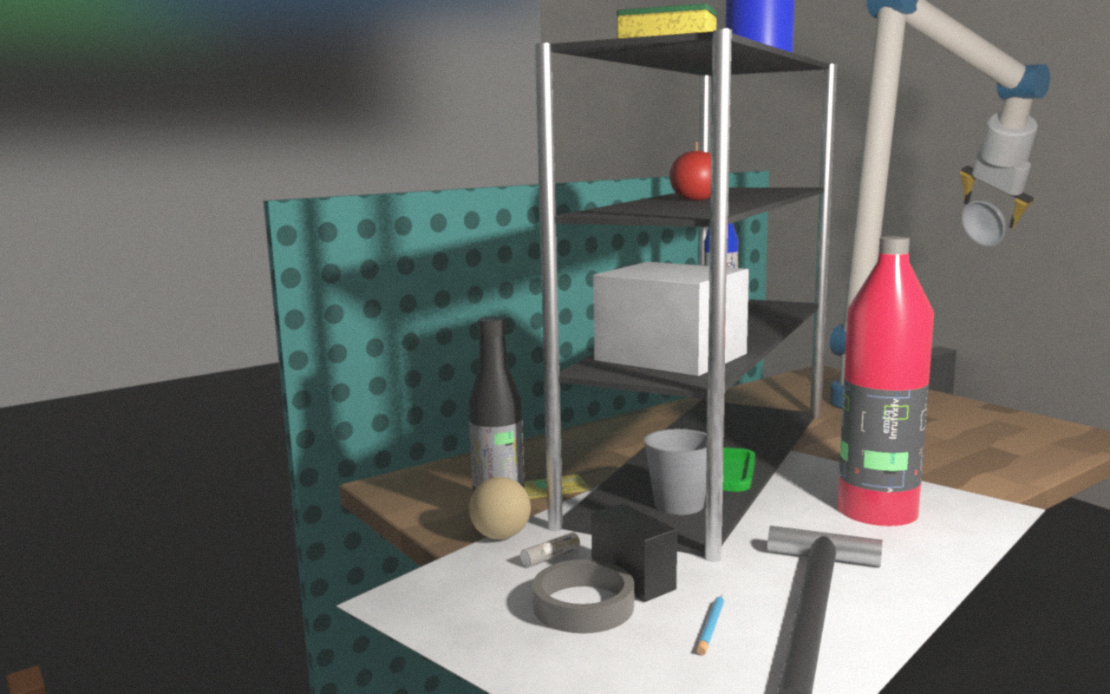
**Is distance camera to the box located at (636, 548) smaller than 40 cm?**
no

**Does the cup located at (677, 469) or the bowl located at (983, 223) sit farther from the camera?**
bowl

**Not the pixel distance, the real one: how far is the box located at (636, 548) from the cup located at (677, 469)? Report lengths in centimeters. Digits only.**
17.7

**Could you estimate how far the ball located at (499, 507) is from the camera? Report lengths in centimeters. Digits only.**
94.4

